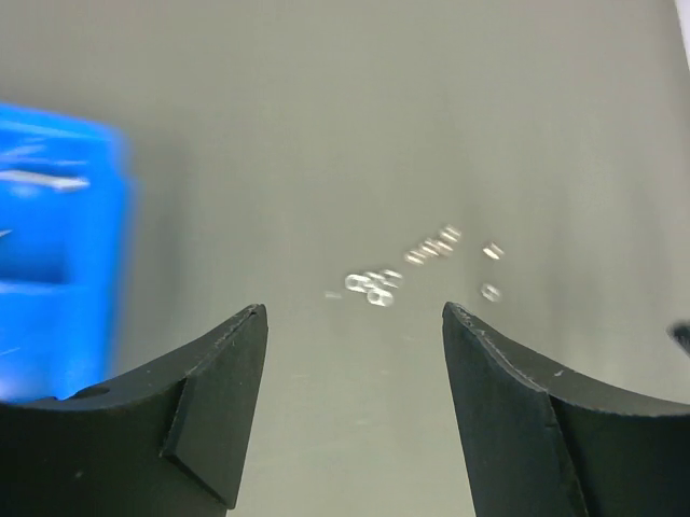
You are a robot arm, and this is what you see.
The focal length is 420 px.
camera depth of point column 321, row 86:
14 inches.
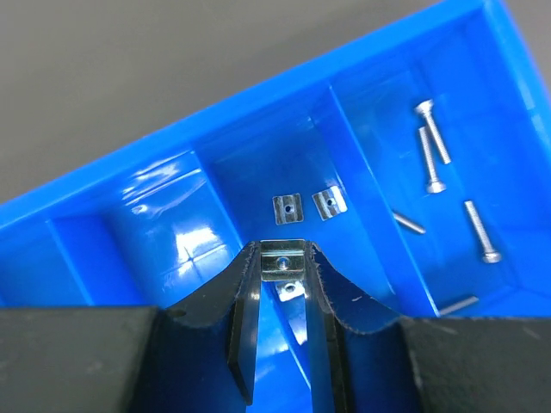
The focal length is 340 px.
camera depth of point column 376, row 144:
10 inches.
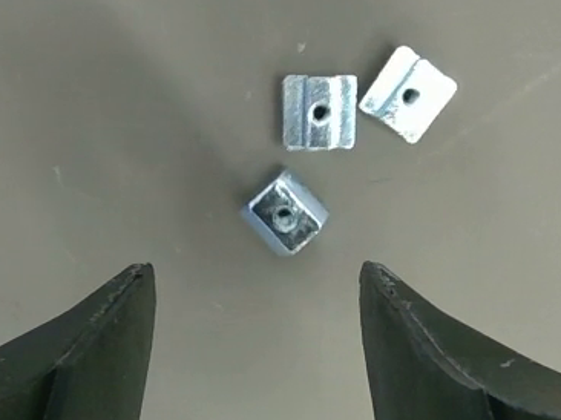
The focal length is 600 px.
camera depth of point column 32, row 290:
7 inches.
